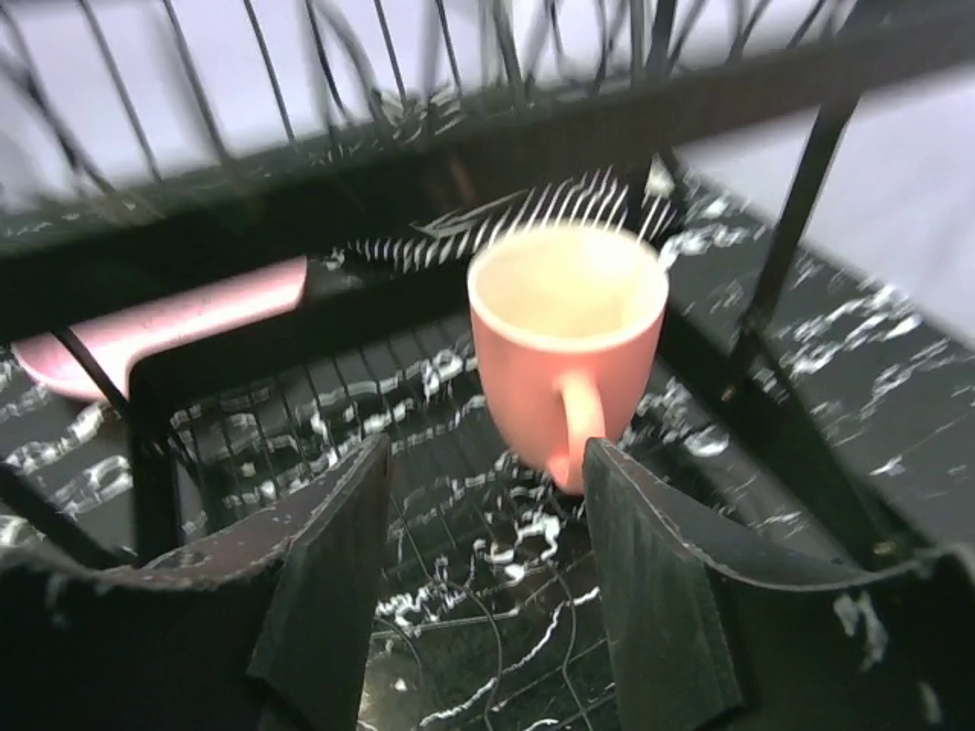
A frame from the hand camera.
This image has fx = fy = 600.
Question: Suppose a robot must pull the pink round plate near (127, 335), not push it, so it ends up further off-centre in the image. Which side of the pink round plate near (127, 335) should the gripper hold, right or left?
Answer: left

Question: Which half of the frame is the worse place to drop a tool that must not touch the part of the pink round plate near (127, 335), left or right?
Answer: left

